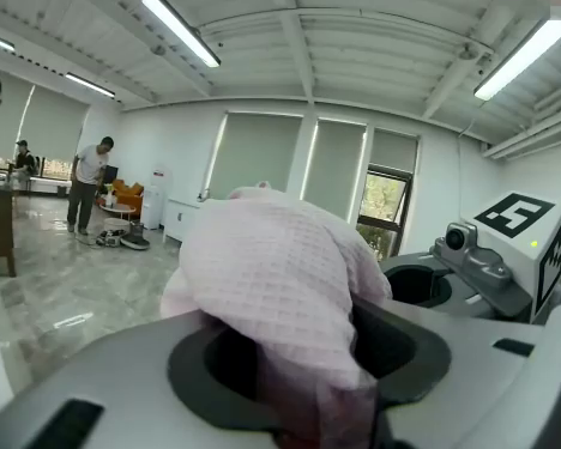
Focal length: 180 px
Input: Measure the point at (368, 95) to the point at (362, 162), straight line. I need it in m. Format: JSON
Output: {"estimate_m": 0.93}
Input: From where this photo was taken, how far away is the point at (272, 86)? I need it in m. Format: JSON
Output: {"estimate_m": 2.26}
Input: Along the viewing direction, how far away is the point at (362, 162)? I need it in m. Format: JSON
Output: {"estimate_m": 2.23}
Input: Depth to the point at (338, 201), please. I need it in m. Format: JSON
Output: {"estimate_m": 2.42}
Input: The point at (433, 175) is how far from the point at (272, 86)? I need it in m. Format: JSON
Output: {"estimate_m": 2.63}
